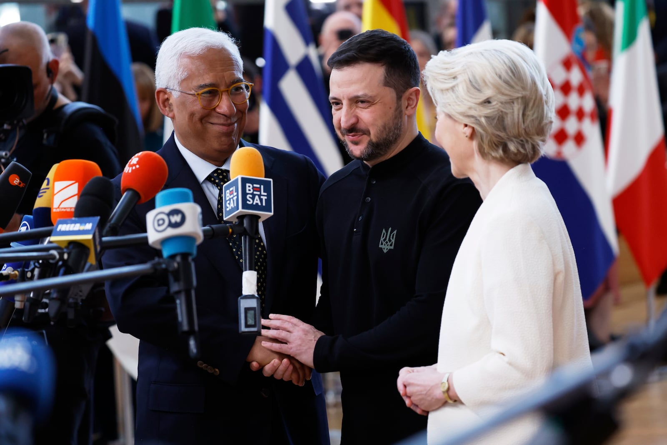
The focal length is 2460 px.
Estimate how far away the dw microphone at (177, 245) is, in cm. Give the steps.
Opposite edges: (173, 187), (191, 358)
True size across the view ≈ 25.8 cm
Apparent size = √((191 − 173)² + (358 − 187)²) = 172 px
Distance from the camera = focal length × true size / apparent size = 2460 × 25.8 / 172 = 369.0 cm
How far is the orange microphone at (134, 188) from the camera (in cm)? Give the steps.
Opposite edges: (156, 153), (104, 236)
True size across the view ≈ 15.4 cm
Apparent size = √((156 − 104)² + (236 − 153)²) = 98 px
Distance from the camera = focal length × true size / apparent size = 2460 × 15.4 / 98 = 386.6 cm
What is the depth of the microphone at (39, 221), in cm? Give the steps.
Opposite edges: (48, 173), (34, 317)
True size across the view ≈ 23.8 cm
Apparent size = √((48 − 34)² + (317 − 173)²) = 145 px
Distance from the camera = focal length × true size / apparent size = 2460 × 23.8 / 145 = 403.8 cm
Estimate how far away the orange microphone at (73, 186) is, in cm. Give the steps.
Opposite edges: (96, 163), (53, 225)
True size across the view ≈ 12.1 cm
Apparent size = √((96 − 53)² + (225 − 163)²) = 75 px
Distance from the camera = focal length × true size / apparent size = 2460 × 12.1 / 75 = 396.9 cm
